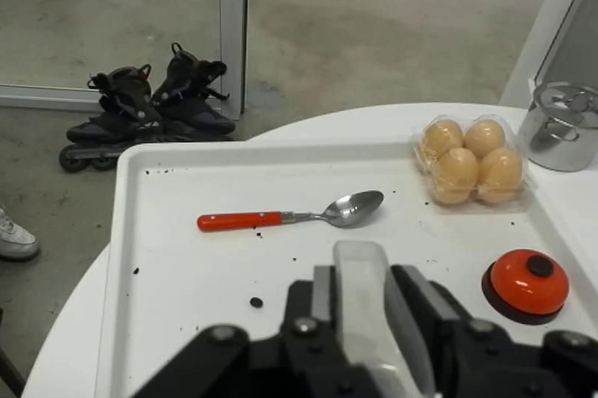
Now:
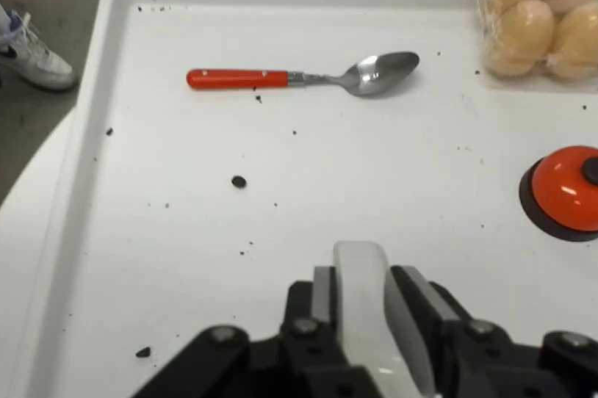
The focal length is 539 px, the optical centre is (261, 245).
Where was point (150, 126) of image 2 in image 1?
[171, 264]
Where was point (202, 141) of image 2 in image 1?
[218, 272]
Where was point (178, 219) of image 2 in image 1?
hidden
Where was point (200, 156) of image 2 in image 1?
[218, 284]
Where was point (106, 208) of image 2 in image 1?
[142, 334]
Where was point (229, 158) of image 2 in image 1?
[244, 284]
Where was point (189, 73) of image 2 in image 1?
[199, 219]
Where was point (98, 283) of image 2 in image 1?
out of view
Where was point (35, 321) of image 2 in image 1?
out of view
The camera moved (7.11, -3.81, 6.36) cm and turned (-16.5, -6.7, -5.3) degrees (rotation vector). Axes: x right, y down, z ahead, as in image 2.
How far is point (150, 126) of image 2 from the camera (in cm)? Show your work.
In image 1: (171, 264)
Lens distortion: small
With the camera's turn undone = (171, 264) rotated by (16.5, 6.7, 5.3) degrees = (239, 101)
Shift in x = 239 - 150 = 89 px
Pixels from centre = 239 - 261 = -22 px
Depth = (focal length × move right - pixels from centre × move ahead) / shift = (539 × 7.11 - (-22) × 6.36) / 89 = (3832.29 - (-139.92)) / 89 = 3972.21 / 89 = 44.6 cm
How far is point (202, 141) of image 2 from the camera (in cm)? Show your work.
In image 1: (218, 272)
Lens distortion: small
With the camera's turn undone = (218, 272) rotated by (16.5, 6.7, 5.3) degrees = (286, 113)
Shift in x = 286 - 202 = 84 px
Pixels from centre = 286 - 261 = 25 px
Depth = (focal length × move right - pixels from centre × move ahead) / shift = (539 × 7.11 - 25 × 6.36) / 84 = (3832.29 - 159) / 84 = 3673.29 / 84 = 43.7 cm
